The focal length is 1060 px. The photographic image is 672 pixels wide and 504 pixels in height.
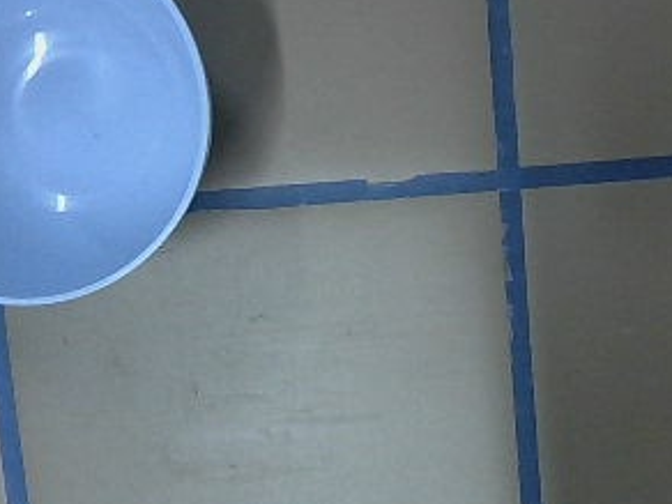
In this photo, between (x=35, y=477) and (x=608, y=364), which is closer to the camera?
(x=608, y=364)

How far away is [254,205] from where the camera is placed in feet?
1.606

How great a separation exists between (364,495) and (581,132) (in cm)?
19.6

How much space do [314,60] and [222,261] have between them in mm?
99

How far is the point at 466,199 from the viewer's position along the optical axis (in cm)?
47.7

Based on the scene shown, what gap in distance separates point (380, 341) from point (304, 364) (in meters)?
0.037

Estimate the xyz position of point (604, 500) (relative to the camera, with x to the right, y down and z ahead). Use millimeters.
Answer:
(125, 116, 484)

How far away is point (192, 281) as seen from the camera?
49.7 cm

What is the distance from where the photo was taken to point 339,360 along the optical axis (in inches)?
19.38

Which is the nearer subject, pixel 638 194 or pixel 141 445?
pixel 638 194

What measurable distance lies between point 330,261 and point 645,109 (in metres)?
0.157

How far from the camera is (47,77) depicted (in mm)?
492

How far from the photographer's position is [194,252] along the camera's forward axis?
0.496m

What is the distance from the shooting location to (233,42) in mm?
483

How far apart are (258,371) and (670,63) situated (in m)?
0.233

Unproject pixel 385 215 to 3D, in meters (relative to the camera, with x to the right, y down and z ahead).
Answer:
(0.022, -0.017, 0.482)

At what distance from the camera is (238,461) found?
504 millimetres

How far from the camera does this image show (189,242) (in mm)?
495

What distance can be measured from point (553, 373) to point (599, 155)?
4.02 inches

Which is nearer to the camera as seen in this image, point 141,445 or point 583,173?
point 583,173

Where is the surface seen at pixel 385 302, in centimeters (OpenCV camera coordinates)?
(2.3, 2.3, 48.7)
